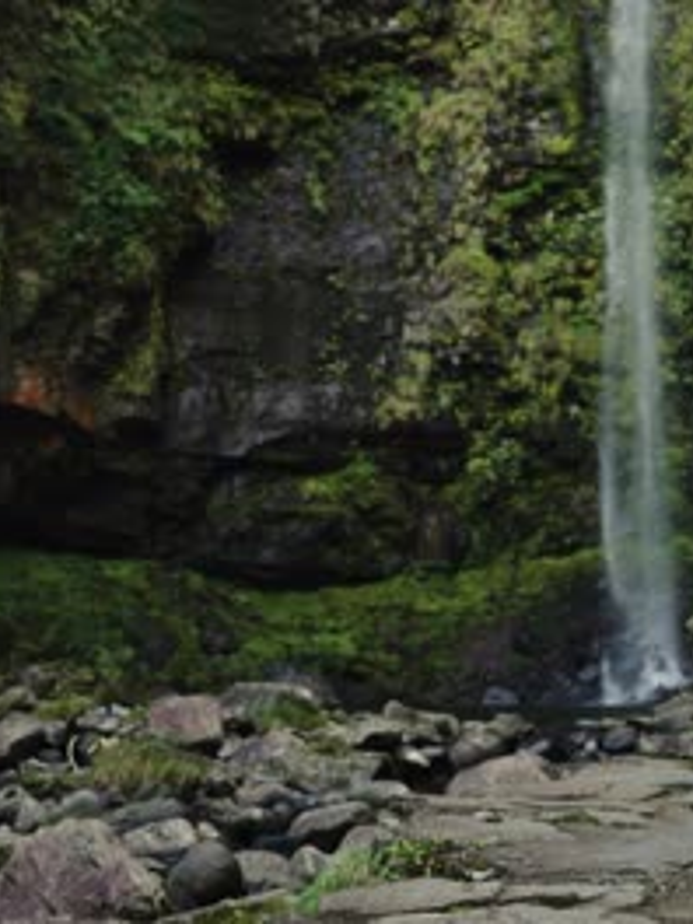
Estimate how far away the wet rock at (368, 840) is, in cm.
598.6
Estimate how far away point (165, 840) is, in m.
6.598
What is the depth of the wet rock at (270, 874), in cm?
548.8
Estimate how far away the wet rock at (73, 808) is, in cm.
821.9
